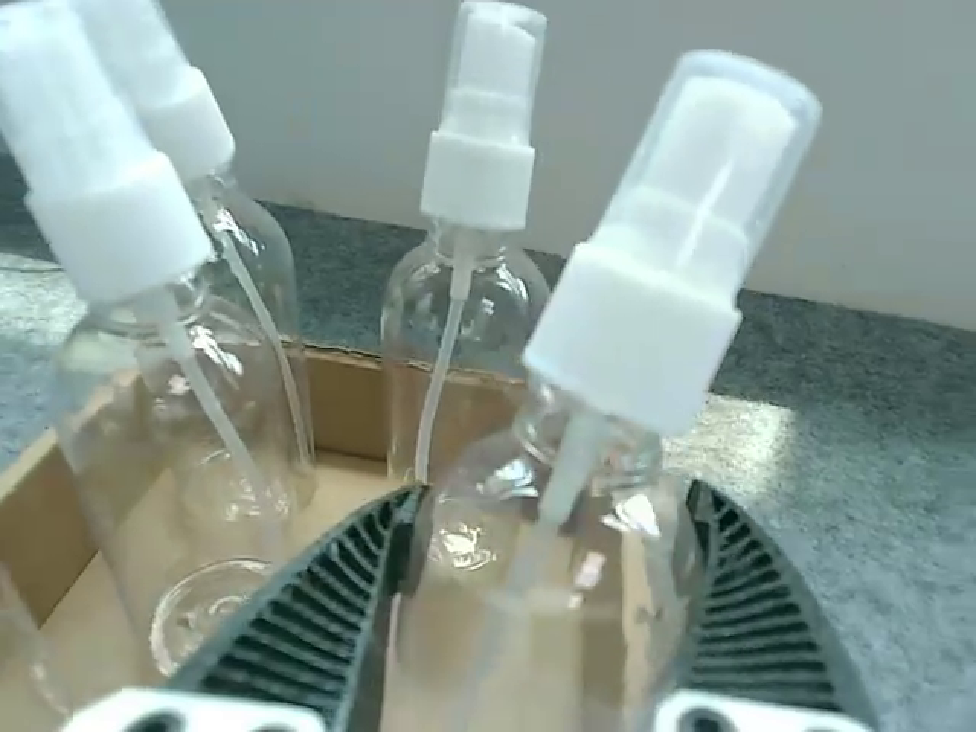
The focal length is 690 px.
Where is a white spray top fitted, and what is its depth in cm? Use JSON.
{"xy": [110, 206], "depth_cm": 10.5}
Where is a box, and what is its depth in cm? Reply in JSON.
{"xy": [58, 572], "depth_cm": 17.7}
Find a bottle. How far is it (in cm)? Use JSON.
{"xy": [465, 296], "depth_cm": 15.2}
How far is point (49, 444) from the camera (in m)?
0.172
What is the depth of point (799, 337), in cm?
32.9
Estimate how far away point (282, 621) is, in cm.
8.8
